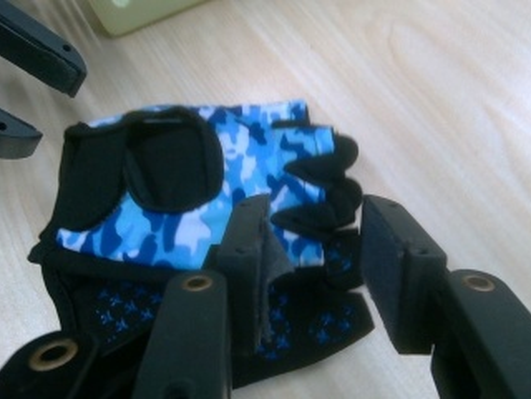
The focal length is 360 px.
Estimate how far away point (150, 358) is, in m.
0.05
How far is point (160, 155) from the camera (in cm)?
14.8
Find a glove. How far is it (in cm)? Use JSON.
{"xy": [163, 165], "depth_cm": 14.5}
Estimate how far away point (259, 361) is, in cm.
12.4
